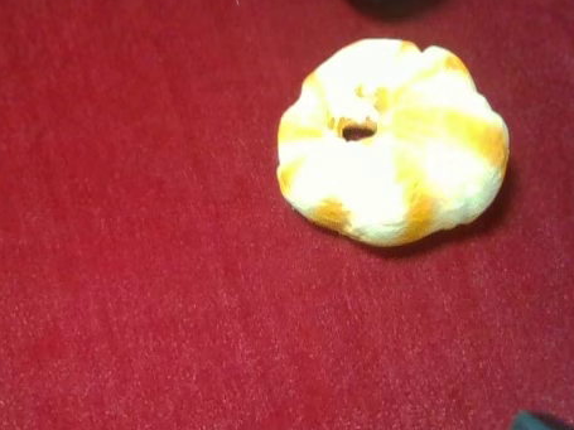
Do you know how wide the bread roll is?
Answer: The bread roll is roughly 10.6 cm across.
